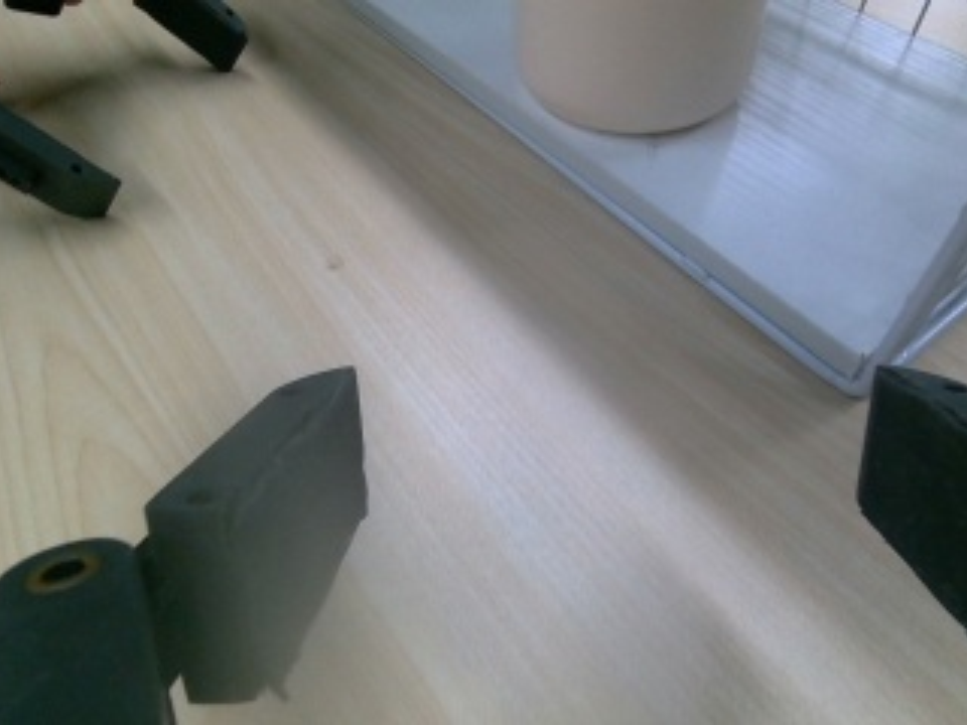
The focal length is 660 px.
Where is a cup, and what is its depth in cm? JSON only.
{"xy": [633, 64], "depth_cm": 19.6}
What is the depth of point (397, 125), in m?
0.25
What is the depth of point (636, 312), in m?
0.19
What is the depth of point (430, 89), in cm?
26.6
